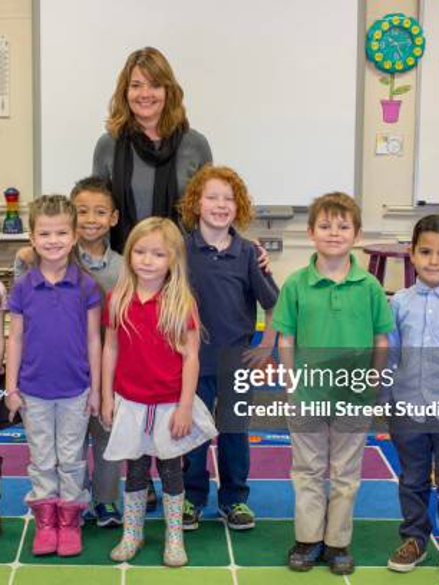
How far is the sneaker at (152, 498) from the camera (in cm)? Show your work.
Edges: (153, 481), (150, 511)
Real size across the line of sight ≈ 9.8 cm
Size in the image = sqrt((153 - 150)^2 + (511 - 481)^2) = 30 px
Focal length ≈ 870 px
Depth = focal length * real size / size in the image = 870 * 9.8 / 30 = 284.2 cm
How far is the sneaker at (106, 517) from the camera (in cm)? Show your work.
Edges: (95, 515), (121, 515)
Real size across the line of sight ≈ 8.0 cm
Size in the image = 121 - 95 = 26 px
Depth = focal length * real size / size in the image = 870 * 8.0 / 26 = 267.7 cm
